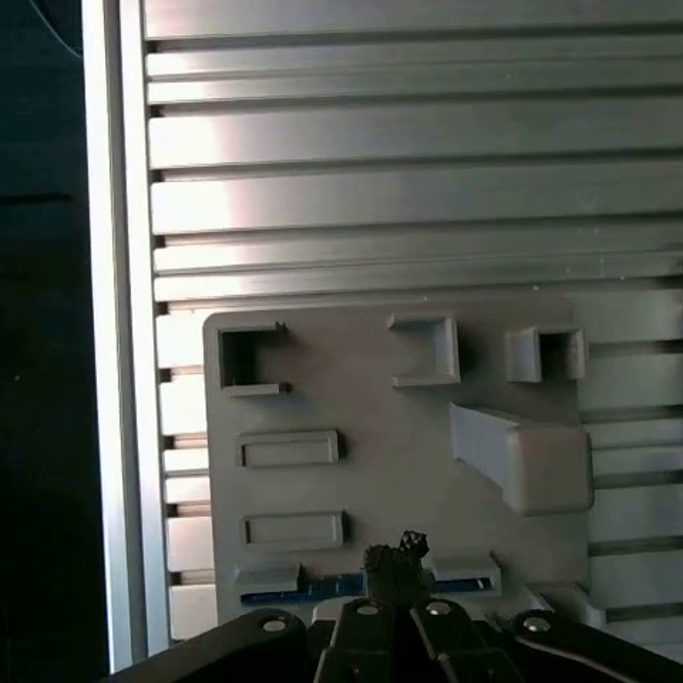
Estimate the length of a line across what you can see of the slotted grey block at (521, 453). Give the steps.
Actual span ≈ 3.0 cm
Endpoints: (510, 506), (528, 421)
Span in pixels = √((528 − 510)² + (506 − 421)²) = 87 px
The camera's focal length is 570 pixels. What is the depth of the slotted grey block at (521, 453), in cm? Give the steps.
Depth = focal length × actual span / span in pixels = 570 × 3.0 / 87 = 19.7 cm
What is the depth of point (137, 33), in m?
0.34
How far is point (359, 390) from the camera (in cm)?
32.7
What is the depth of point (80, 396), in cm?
112.8
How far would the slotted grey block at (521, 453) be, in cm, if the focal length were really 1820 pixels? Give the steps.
Depth = focal length × actual span / span in pixels = 1820 × 3.0 / 87 = 62.8 cm
